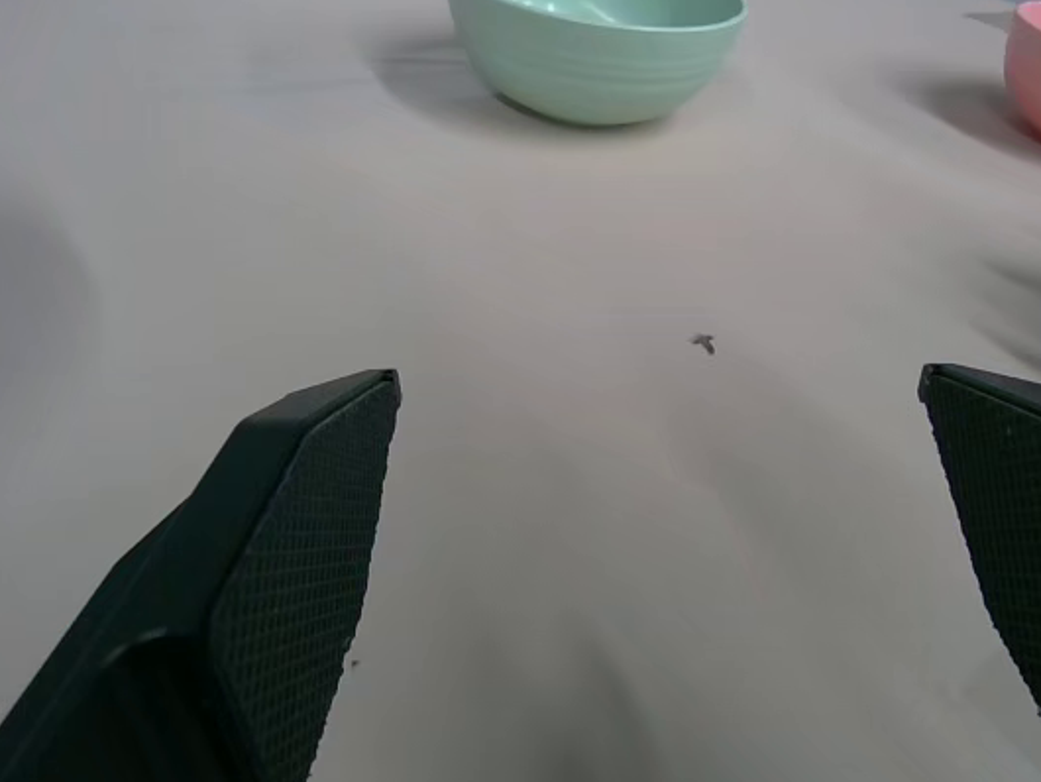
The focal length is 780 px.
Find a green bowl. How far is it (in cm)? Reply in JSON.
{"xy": [588, 32], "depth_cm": 29.0}
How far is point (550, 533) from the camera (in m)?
0.17
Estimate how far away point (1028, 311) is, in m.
0.28
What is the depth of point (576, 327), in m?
0.23
